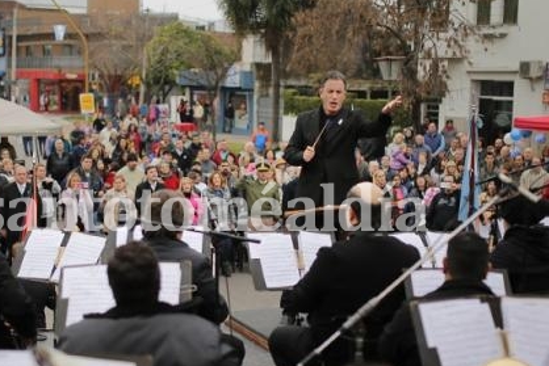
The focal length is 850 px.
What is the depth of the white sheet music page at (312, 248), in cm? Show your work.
Endpoints: (302, 231), (302, 274)
Real size ~ 35.3 cm
Apparent size = 274 - 231 = 43 px
Distance = focal length * real size / apparent size = 850 * 35.3 / 43 = 697.8 cm
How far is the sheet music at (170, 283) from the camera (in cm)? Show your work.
Endpoints: (170, 262), (171, 304)
Real size ~ 28.3 cm
Apparent size = sqrt((171 - 170)**2 + (304 - 262)**2) = 42 px
Distance = focal length * real size / apparent size = 850 * 28.3 / 42 = 572.7 cm
